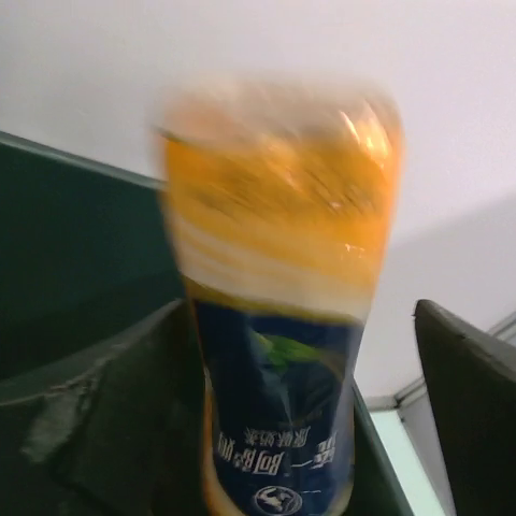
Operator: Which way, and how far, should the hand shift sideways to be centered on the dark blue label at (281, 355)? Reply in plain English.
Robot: The left/right displacement of the dark blue label at (281, 355) relative to the tool tip is 0.5 cm left.
